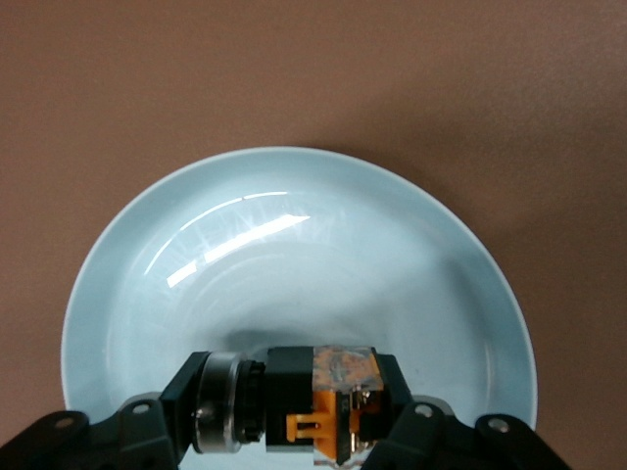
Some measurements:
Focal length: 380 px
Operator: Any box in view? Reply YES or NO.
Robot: NO
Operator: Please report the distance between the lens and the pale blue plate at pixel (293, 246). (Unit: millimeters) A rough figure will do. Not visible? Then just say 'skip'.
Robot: ~152 mm
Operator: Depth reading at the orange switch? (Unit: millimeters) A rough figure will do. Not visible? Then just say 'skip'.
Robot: ~122 mm
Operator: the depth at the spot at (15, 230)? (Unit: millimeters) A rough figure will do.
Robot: ~175 mm
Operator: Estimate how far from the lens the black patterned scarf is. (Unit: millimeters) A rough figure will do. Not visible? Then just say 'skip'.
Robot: skip
